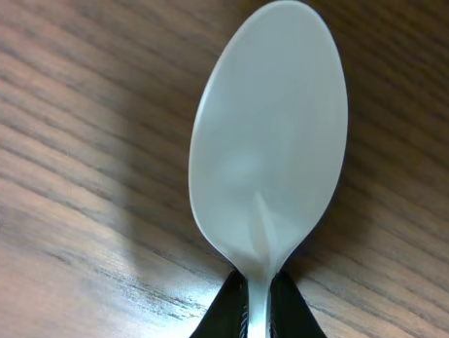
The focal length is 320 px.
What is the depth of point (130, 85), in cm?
7.9
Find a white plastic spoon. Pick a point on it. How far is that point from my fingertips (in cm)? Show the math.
Where the fingertips would meet: pixel (251, 287), depth ~ 9.5 cm
White plastic spoon: pixel (268, 146), depth ~ 7.8 cm
Ahead = object depth - fingertip depth = 7.8 - 9.5 = -1.7 cm
Right of the fingertips ~ 0.4 cm
Down from the fingertips ~ -4.1 cm
Total distance = sqrt(ahead**2 + right**2 + down**2) = sqrt((-1.7)**2 + 0.4**2 + (-4.1)**2) = 4.5 cm
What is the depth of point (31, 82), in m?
0.08
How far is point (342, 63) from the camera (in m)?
0.08
